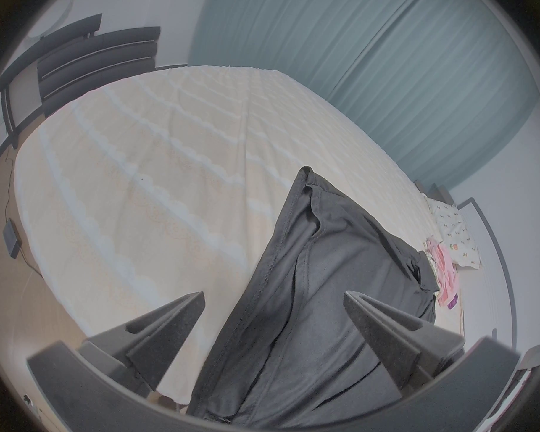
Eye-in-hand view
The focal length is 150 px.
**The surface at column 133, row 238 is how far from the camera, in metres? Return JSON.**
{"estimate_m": 0.115}

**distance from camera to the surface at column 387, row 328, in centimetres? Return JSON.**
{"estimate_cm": 4.5}

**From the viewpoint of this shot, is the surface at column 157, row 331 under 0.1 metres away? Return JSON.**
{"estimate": true}

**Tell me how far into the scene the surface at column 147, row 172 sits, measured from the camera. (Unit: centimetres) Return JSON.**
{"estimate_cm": 15.1}

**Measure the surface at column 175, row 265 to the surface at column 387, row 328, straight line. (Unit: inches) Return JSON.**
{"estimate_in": 6.2}

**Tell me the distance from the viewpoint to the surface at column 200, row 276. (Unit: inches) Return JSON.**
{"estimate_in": 5.1}

